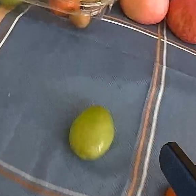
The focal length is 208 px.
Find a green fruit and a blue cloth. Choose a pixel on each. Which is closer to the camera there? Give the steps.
Green fruit: at (91, 133), depth ≈ 17.1 cm
Blue cloth: at (34, 63), depth ≈ 23.6 cm
Depths: 17.1 < 23.6
Closer: green fruit
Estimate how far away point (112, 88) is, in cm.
22.7
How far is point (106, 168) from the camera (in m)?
0.18
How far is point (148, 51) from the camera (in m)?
0.26
